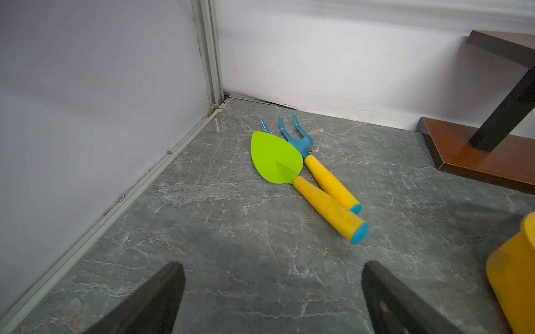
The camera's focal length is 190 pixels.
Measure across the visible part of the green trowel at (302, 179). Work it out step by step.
Actual size ≈ 19.8 cm
Edges: (251, 142), (367, 228)
Size in pixels = √((367 - 251)² + (228 - 142)²) = 144 px
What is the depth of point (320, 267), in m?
0.190
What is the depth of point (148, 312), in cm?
7.5
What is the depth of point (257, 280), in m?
0.179
